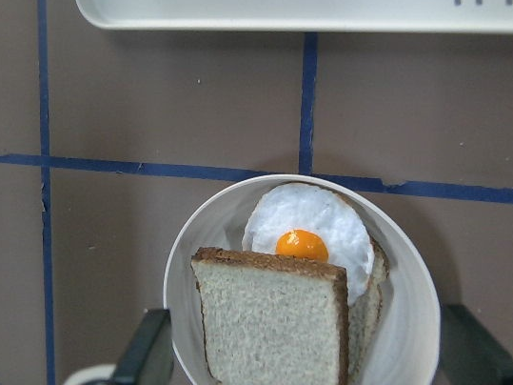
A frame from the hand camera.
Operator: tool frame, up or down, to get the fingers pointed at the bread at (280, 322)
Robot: down
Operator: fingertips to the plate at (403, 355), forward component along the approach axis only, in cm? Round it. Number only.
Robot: 13
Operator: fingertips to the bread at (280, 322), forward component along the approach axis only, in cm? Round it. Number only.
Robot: 13
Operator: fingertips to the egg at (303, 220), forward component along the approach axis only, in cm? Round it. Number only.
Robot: 14
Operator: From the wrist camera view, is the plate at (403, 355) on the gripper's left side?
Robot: no
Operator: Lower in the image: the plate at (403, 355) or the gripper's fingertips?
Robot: the plate at (403, 355)
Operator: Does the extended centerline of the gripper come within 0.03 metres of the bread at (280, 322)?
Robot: no
